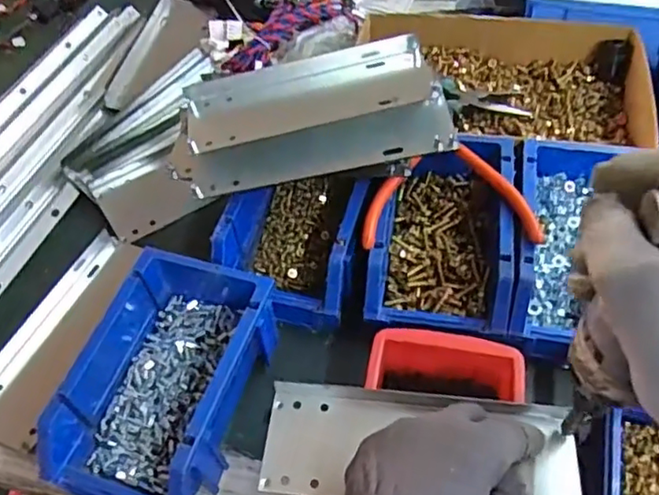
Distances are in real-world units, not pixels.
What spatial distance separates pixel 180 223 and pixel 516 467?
0.361 m

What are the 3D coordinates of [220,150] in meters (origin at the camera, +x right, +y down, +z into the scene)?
(-0.078, -0.068, 0.435)

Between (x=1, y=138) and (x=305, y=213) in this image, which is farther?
(x=1, y=138)

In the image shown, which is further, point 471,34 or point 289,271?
point 471,34

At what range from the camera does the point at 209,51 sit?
0.625 m

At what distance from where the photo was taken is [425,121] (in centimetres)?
45.2

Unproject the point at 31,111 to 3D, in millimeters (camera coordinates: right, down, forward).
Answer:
(-292, -133, 602)

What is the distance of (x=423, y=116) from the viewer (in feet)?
1.485

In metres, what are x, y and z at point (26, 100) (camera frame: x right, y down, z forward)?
(-0.300, -0.145, 0.606)

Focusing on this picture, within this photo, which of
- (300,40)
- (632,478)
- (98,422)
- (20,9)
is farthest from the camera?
(20,9)

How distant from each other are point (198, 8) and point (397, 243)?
423 millimetres

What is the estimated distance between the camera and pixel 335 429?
1.216 ft

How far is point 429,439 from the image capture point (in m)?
0.309

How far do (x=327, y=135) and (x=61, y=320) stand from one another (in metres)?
0.261

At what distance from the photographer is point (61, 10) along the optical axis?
853 millimetres

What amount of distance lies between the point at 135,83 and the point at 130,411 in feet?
1.217

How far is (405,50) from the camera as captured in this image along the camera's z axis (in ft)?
1.520

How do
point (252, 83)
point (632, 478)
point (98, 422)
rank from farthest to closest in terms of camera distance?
point (252, 83), point (98, 422), point (632, 478)

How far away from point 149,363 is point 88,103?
1.020 ft

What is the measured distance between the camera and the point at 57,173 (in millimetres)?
564

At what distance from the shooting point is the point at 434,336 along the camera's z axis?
1.343 ft

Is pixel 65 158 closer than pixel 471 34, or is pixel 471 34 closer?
pixel 65 158

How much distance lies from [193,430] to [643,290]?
0.841 feet
